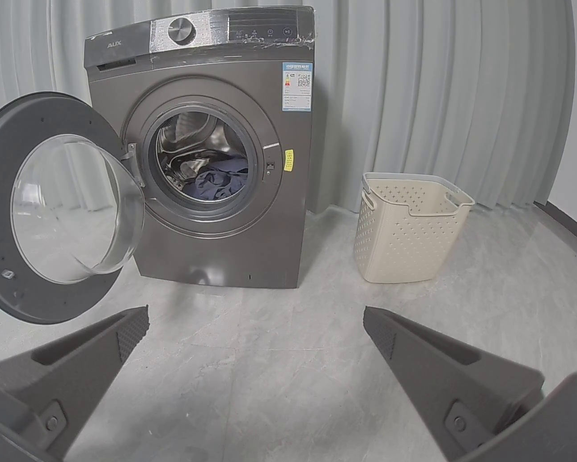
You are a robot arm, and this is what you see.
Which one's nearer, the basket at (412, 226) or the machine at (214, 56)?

the machine

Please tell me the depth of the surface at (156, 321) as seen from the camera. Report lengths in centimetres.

67.6 centimetres

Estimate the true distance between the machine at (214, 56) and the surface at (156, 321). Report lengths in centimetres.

79.0 centimetres

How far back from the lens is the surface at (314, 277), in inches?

36.0 inches

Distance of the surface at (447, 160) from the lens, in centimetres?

119.5 centimetres

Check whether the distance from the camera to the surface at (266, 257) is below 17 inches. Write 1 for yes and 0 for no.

0

